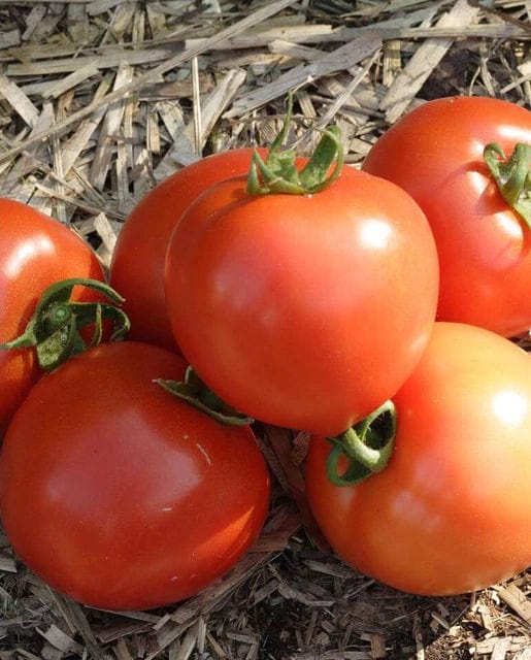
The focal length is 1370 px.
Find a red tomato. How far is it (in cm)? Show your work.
Pixel: (304, 298)
Endpoints: (168, 302), (436, 292)
Size in the image = sqrt((436 - 168)^2 + (302 - 292)^2) = 268 px
Physical size ≈ 6.9 cm
Distance from the camera = focal length * physical size / size in the image = 1370 * 6.9 / 268 = 35.3 cm
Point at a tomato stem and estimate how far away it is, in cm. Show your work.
Pixel: (287, 170)
Endpoints: (247, 183), (342, 147)
Size in the image = sqrt((342 - 247)^2 + (183 - 147)^2) = 102 px
Physical size ≈ 2.6 cm
Distance from the camera = focal length * physical size / size in the image = 1370 * 2.6 / 102 = 34.9 cm
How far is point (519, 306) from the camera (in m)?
0.435
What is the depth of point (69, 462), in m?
0.394
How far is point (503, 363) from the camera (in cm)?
40.7
